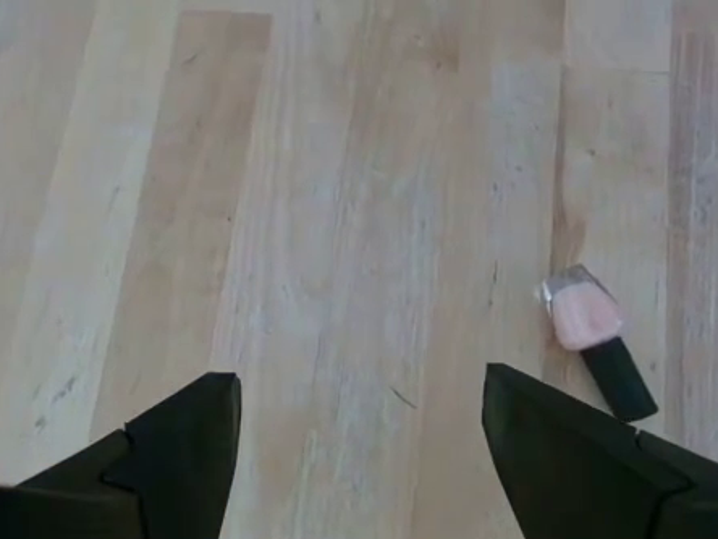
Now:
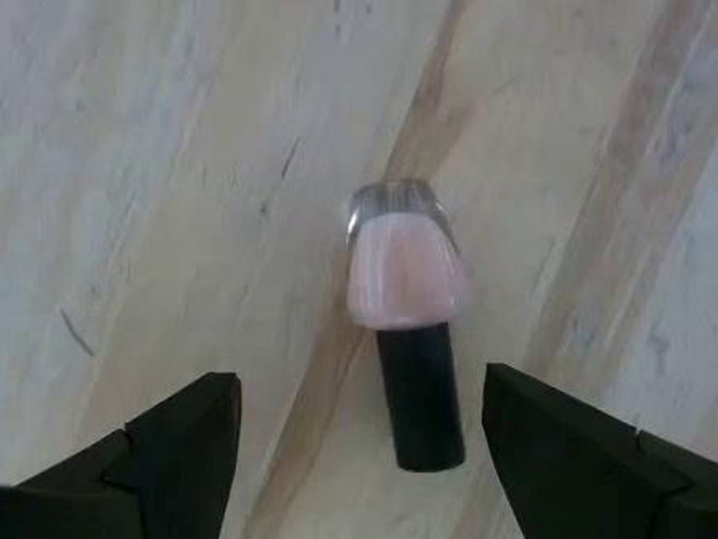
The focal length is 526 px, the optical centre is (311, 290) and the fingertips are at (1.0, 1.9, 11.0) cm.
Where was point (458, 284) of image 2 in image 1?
[618, 313]
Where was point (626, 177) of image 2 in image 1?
[685, 235]
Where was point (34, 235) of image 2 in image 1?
[364, 347]
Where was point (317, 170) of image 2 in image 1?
[512, 273]
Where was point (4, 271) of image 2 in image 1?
[350, 372]
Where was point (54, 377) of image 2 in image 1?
[395, 428]
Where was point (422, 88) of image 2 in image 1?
[555, 216]
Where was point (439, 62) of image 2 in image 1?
[558, 201]
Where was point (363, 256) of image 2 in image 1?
[559, 312]
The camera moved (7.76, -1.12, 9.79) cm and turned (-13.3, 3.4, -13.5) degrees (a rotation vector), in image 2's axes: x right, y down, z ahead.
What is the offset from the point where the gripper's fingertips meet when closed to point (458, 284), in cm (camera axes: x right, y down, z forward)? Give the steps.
Same point in image 1: (618, 313)
Lens distortion: small
Without the rotation = (618, 313) rotated by (13.3, -3.4, 13.5) degrees = (579, 258)
Parallax in x = 579 - 458 = 121 px
Pixels from centre = 579 - 311 = 268 px
Depth = (focal length * move right - pixels from centre * move ahead) / parallax = (526 * 7.76 - 268 * 9.79) / 121 = (4081.76 - 2623.72) / 121 = 1458.04 / 121 = 12.0 cm
Right of the camera = (x - centre x) * depth / focal length = (458 - 311) * 12.0 / 526 = 3.4 cm
Down from the camera = (y - centre y) * depth / focal length = (284 - 290) * 12.0 / 526 = -0.1 cm
From the fingertips = (right, down, depth) - fingertips = (3.4, -0.1, 12.0) - (1.0, 1.9, 11.0) = (2.4, -2.0, 1.0) cm
Is that point where the fingertips would close? no
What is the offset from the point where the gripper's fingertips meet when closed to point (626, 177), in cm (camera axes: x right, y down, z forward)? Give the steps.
Same point in image 1: (685, 235)
Lens distortion: too large to triangulate
Depth by eye: about 12.5 cm
Right of the camera = (x - centre x) * depth / focal length = (626 - 311) * 12.5 / 526 = 7.5 cm
Down from the camera = (y - centre y) * depth / focal length = (177 - 290) * 12.5 / 526 = -2.7 cm
From the fingertips = (right, down, depth) - fingertips = (7.5, -2.7, 12.5) - (1.0, 1.9, 11.0) = (6.5, -4.6, 1.5) cm
Is that point where the fingertips would close? no
